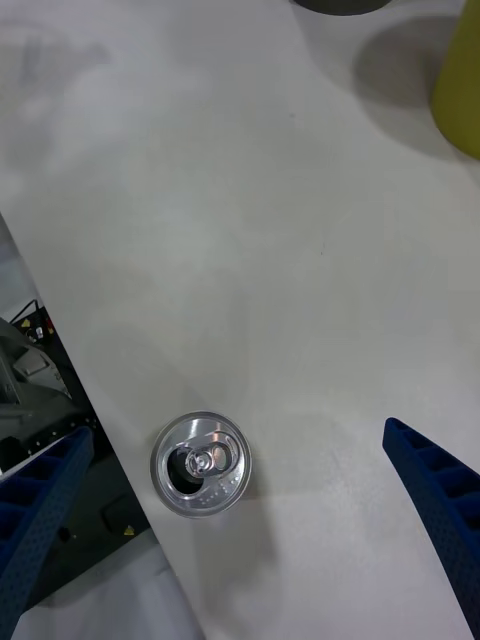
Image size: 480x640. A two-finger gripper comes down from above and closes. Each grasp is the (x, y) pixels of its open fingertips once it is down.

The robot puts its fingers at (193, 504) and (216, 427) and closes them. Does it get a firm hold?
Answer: No

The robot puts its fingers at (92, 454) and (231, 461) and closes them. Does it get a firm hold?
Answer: No

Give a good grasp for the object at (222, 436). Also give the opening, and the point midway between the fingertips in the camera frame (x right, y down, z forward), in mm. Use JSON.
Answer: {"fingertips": [[186, 534], [222, 401]], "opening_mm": 75, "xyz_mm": [-17, 81, 224]}

